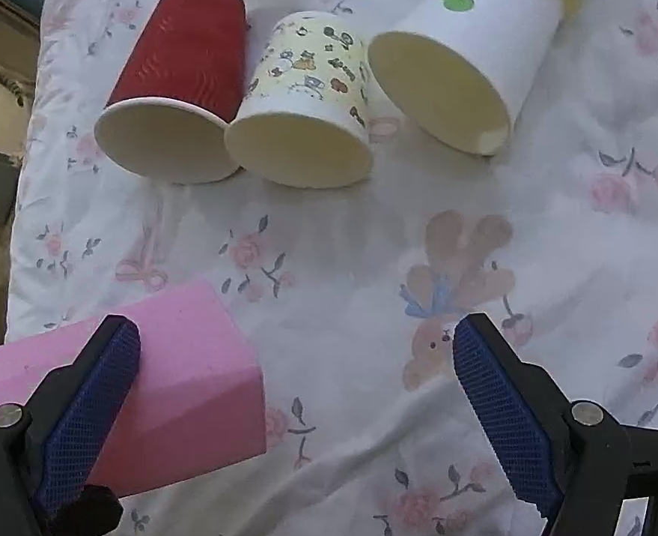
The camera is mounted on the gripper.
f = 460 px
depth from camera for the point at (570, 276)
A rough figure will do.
Approximately 172 mm.
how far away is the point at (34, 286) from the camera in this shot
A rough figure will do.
The camera is 331 mm from the point at (34, 286).
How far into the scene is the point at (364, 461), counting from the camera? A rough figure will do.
I'd estimate 196 mm.
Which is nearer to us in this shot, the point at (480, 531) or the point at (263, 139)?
The point at (480, 531) sits closer.
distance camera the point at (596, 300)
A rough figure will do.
Depth: 164 mm.
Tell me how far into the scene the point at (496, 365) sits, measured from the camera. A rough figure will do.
Close to 97 mm.
